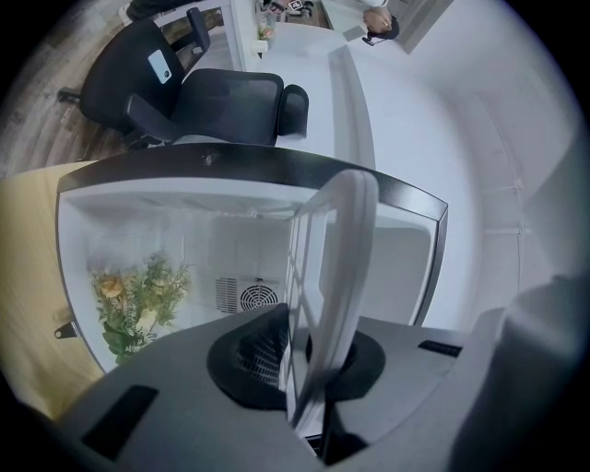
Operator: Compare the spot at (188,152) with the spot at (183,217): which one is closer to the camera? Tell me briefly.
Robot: The spot at (188,152).
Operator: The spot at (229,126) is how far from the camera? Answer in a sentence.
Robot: The depth is 48.6 cm.
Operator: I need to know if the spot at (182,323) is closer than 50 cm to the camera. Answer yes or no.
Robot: Yes
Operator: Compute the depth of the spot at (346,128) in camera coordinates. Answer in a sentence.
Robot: The spot at (346,128) sits about 68.3 cm away.
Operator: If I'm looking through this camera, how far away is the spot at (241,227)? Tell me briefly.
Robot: About 25.8 cm from the camera.
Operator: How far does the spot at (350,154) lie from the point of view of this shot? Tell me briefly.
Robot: Approximately 68.4 cm.
